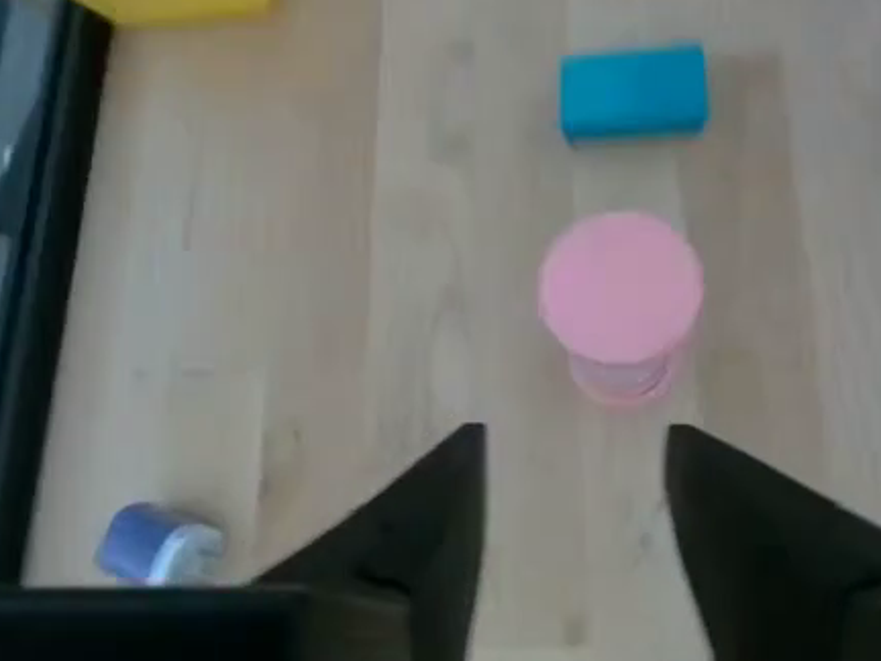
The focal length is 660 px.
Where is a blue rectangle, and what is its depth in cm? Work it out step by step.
Position in the image: (633, 90)
Opposite edges: (561, 98), (706, 88)
Size in the image = √((706 − 561)² + (98 − 88)²) = 145 px
Real size ≈ 6.0 cm
Depth = focal length × real size ÷ size in the image = 660 × 6.0 ÷ 145 = 27.3 cm
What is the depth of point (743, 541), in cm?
7.8
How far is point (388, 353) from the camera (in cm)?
28.9
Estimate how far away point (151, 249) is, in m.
0.322
